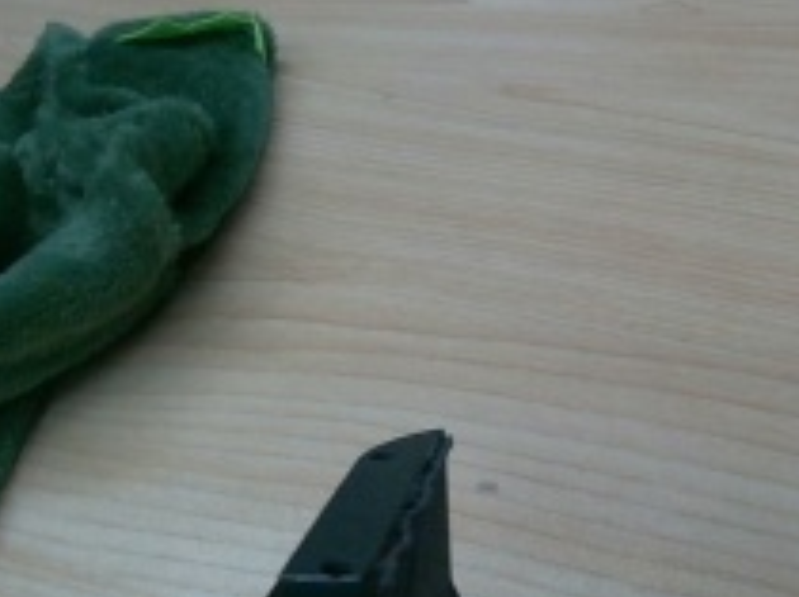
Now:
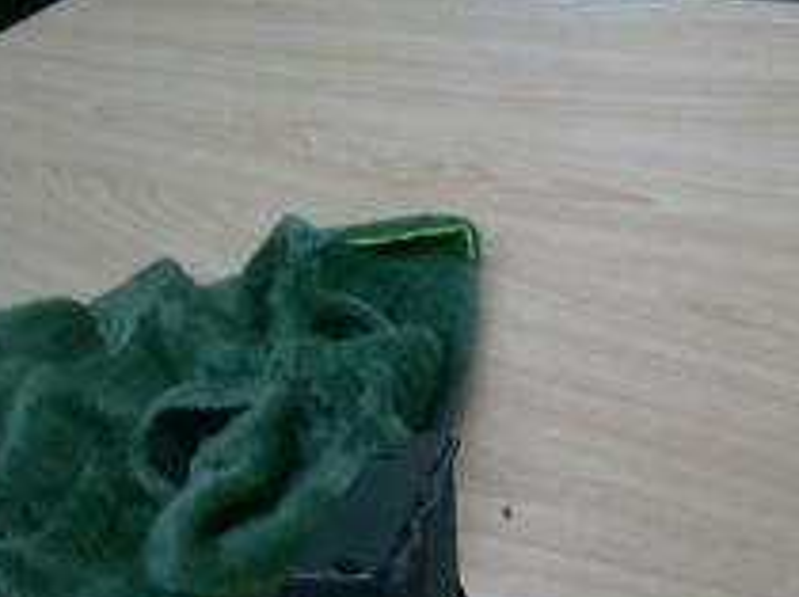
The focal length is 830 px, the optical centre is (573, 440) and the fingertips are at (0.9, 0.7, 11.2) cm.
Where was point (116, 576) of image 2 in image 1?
out of view
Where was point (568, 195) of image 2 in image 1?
[378, 1]
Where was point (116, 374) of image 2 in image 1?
out of view
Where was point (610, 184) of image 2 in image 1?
out of view
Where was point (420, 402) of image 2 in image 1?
[179, 168]
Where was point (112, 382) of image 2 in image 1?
out of view
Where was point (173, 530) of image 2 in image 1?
out of view
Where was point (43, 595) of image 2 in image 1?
out of view
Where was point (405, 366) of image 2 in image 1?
[162, 135]
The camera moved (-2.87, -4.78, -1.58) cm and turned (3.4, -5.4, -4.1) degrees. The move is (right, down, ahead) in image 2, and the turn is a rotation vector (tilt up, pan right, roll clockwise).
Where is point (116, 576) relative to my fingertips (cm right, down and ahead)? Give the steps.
Match in image 1: out of view, so can't triangulate
Estimated depth ≈ 20.5 cm
Right of the camera = (x - centre x) * depth / focal length = (116 - 573) * 20.5 / 830 = -11.3 cm
Down from the camera = (y - centre y) * depth / focal length = (576 - 440) * 20.5 / 830 = 3.4 cm
Offset = (right, down, depth) - fingertips = (-11.3, 3.4, 20.5) - (0.9, 0.7, 11.2) = (-12.2, 2.7, 9.3) cm
Between the fingers? no
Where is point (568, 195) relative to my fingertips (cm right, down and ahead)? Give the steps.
Match in image 1: (378, 1)
Lens distortion: small
With the camera's turn undone = (378, 1) rotated by (-3.4, 5.4, 4.1) degrees = (492, 59)
Disparity in y = 59 - 195 = -136 px
Pixels from centre = 59 - 440 = -381 px
Depth = (focal length * move down - pixels from centre * move ahead) / disparity = (830 * (-4.78) - (-381) * (-1.58)) / (-136) = (-3967.4 - 601.98) / (-136) = -4569.38 / (-136) = 33.6 cm
Right of the camera = (x - centre x) * depth / focal length = (568 - 573) * 33.6 / 830 = -0.2 cm
Down from the camera = (y - centre y) * depth / focal length = (195 - 440) * 33.6 / 830 = -9.9 cm
Offset = (right, down, depth) - fingertips = (-0.2, -9.9, 33.6) - (0.9, 0.7, 11.2) = (-1.1, -10.6, 22.4) cm
Between the fingers? no
